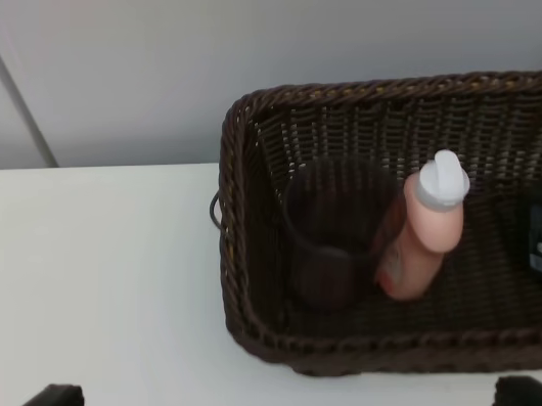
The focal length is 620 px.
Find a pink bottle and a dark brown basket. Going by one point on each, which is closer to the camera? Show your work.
Pink bottle: pixel (435, 191), depth ≈ 33.9 cm
Dark brown basket: pixel (518, 128), depth ≈ 42.5 cm
Comparison: 33.9 < 42.5
Closer to the camera: pink bottle
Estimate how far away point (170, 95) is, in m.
0.46
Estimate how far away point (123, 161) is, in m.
0.52
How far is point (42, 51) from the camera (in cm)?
42.1
